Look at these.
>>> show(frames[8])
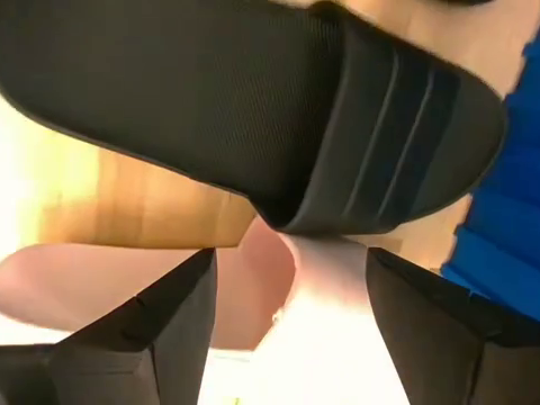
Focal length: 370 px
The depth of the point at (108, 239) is 203 mm.
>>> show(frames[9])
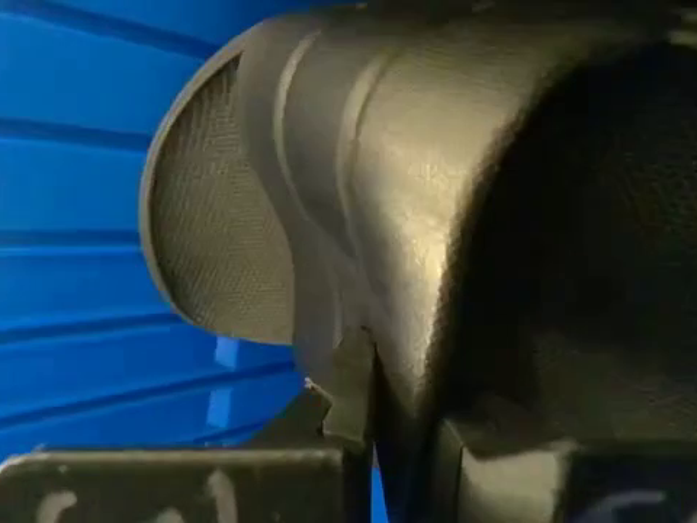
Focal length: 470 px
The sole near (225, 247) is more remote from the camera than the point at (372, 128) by 60 mm.
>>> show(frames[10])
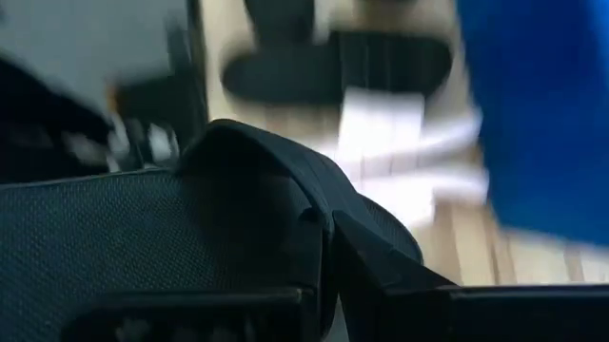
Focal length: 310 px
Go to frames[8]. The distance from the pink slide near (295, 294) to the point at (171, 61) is 113 mm.
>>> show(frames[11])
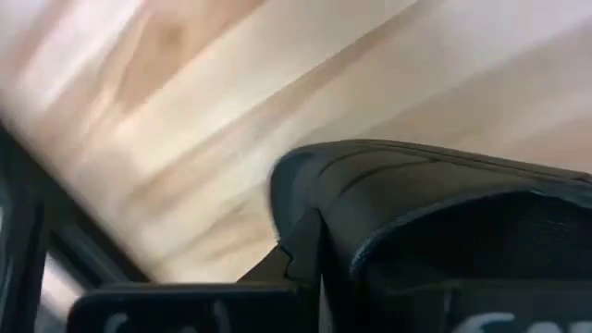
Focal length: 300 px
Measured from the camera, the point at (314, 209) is 104 mm away.
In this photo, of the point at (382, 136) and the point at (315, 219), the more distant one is the point at (382, 136).
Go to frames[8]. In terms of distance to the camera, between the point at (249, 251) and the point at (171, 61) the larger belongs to the point at (249, 251).
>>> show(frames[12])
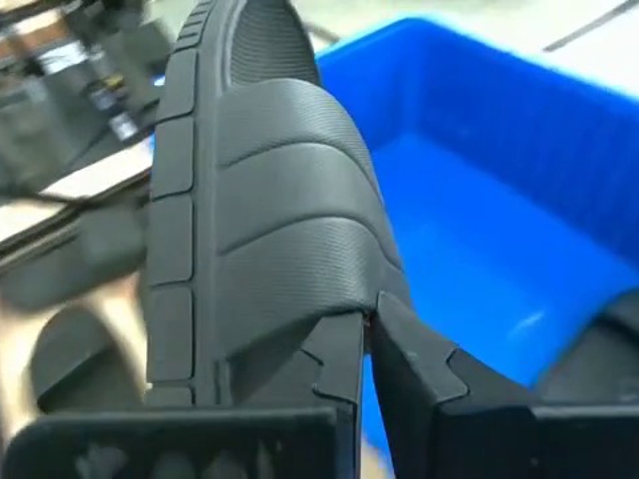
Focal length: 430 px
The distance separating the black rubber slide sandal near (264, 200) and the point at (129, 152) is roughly 766 mm.
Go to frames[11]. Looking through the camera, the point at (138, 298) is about 35 mm away.
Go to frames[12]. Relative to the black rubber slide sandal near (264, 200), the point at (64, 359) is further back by 375 mm.
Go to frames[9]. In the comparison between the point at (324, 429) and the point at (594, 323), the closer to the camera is the point at (324, 429).
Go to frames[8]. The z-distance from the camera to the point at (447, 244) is 271 mm.
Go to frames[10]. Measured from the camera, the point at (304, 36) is 364 mm away.
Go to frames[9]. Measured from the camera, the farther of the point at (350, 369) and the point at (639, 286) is the point at (639, 286).
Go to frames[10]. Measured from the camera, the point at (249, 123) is 364 mm away.
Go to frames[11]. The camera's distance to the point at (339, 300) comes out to 75 mm.
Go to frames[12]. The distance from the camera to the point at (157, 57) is 674 mm.
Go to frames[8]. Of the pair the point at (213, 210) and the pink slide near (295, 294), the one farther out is the point at (213, 210).
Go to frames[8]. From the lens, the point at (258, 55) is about 167 mm away.
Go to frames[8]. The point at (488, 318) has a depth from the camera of 67 mm.
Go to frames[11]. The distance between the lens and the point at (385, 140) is 146 mm.
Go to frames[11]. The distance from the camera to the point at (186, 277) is 224 mm.
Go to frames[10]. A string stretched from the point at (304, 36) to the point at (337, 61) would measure 54 mm.
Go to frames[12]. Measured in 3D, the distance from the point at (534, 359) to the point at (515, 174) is 265 mm.
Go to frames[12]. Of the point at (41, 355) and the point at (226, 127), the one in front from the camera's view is the point at (226, 127).
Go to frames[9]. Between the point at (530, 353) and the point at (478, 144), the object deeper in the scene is the point at (530, 353).
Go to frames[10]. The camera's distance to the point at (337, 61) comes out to 348 mm.
